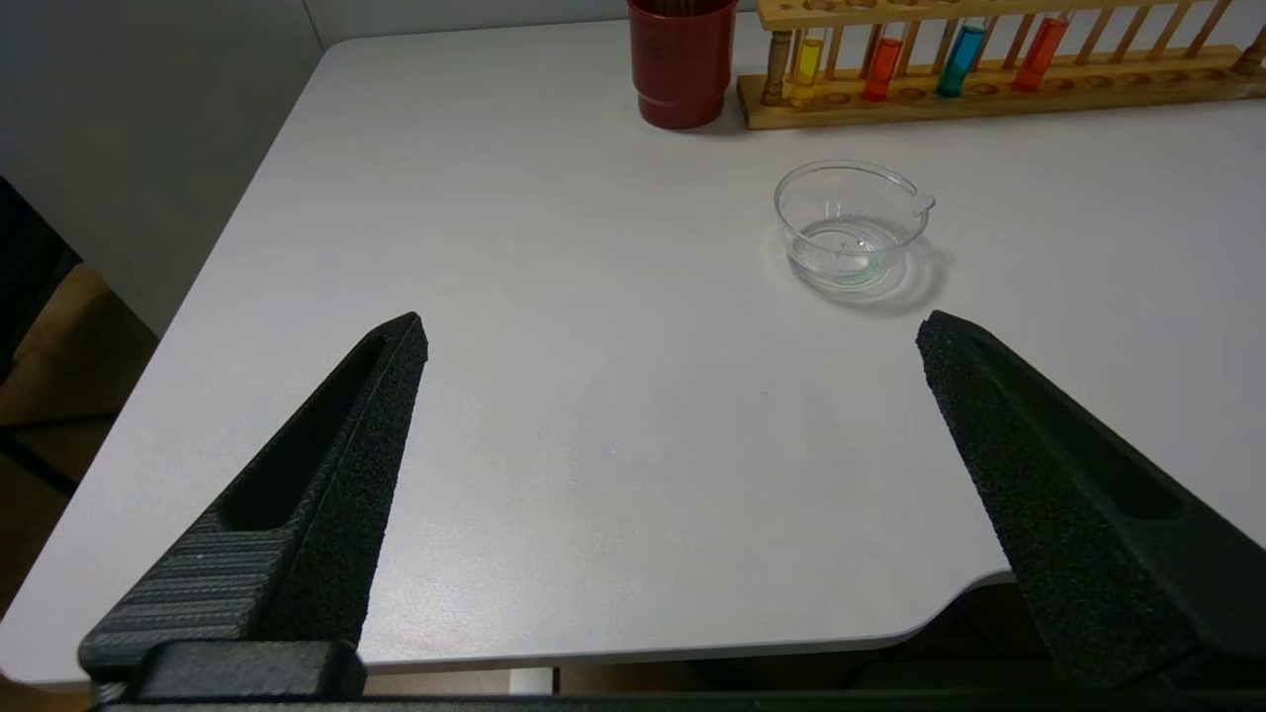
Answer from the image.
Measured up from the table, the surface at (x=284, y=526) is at 21.0 cm.
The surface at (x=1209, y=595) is 20.9 cm above the table.
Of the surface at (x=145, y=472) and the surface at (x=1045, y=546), the surface at (x=145, y=472) is lower.
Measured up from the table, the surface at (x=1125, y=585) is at 20.4 cm.
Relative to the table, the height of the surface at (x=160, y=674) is 21.7 cm.
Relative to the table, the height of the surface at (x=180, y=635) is 21.5 cm.
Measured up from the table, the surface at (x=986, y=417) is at 19.1 cm.
